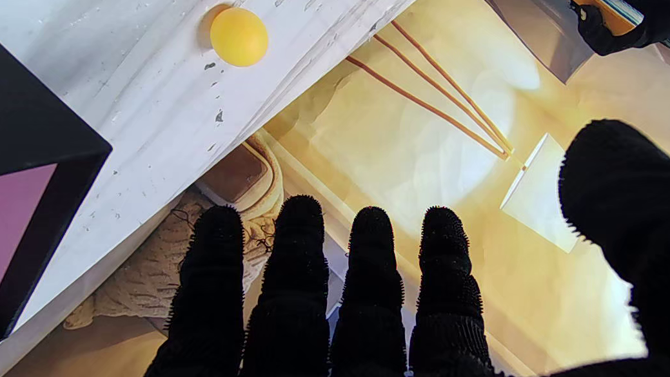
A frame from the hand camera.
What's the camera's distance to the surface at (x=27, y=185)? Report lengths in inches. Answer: 5.4
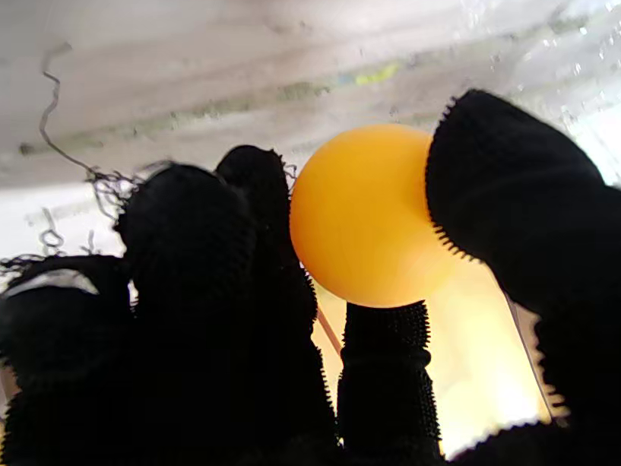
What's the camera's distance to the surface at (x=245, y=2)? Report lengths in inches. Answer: 3.5
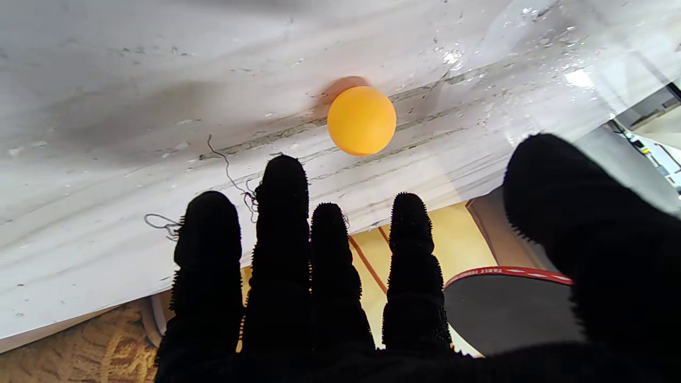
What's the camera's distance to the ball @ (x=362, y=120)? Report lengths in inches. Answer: 6.1
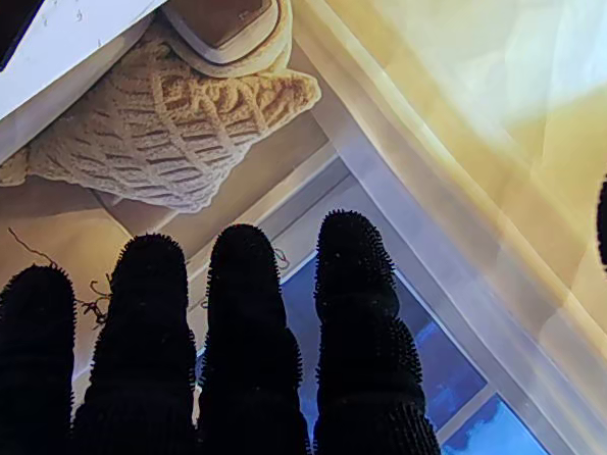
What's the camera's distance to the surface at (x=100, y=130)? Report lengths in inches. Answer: 20.8
